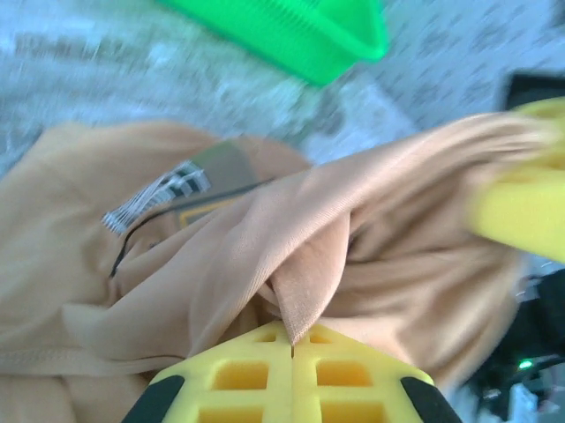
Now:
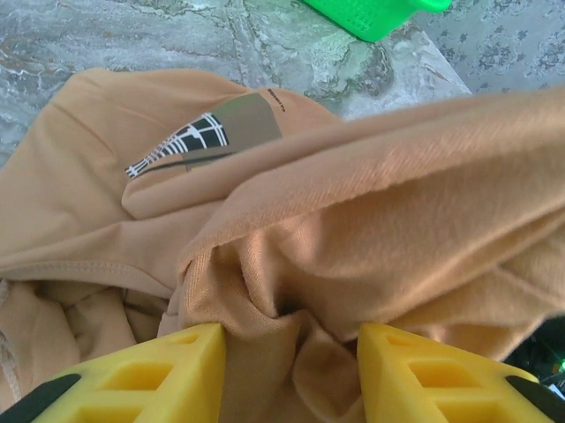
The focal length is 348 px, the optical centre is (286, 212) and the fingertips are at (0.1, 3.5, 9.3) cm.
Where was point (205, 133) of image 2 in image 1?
[187, 181]
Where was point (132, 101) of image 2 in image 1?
[108, 155]
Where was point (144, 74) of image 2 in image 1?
[115, 127]
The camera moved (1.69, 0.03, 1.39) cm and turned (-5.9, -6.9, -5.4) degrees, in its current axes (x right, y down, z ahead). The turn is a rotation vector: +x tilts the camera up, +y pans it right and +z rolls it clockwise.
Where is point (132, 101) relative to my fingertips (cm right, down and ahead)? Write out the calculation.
Same point in image 1: (108, 155)
Lens distortion: small
Without the rotation = (108, 155) rotated by (5.9, 6.9, 5.4) degrees = (162, 107)
Shift in x = 162 - 132 = 30 px
Pixels from centre = 162 - 286 = -124 px
Depth = (focal length · move right - pixels from centre · move ahead) / shift = (348 · 1.69 - (-124) · 1.39) / 30 = (588.12 - (-172.36)) / 30 = 760.48 / 30 = 25.3 cm
Right of the camera = (x - centre x) · depth / focal length = (132 - 286) · 25.3 / 348 = -11.2 cm
Down from the camera = (y - centre y) · depth / focal length = (101 - 212) · 25.3 / 348 = -8.1 cm
Offset = (right, down, depth) - fingertips = (-11.2, -8.1, 25.3) - (0.1, 3.5, 9.3) = (-11.3, -11.6, 16.0) cm
Between the fingers? no
